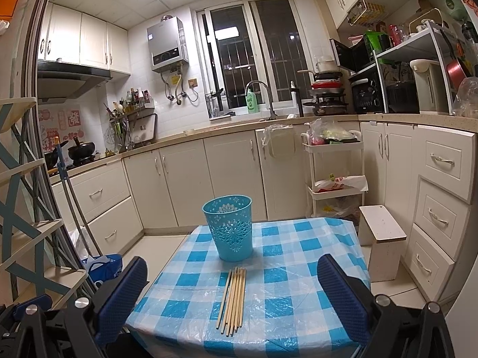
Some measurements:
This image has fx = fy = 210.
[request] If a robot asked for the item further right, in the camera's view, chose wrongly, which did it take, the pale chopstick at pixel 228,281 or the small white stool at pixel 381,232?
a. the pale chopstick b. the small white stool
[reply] a.
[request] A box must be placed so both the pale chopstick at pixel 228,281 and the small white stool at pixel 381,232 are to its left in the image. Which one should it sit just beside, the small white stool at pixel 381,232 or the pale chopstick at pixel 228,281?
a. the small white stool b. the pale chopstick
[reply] a.
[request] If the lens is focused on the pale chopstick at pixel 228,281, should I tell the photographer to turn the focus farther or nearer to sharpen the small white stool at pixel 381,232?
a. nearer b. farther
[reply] b.
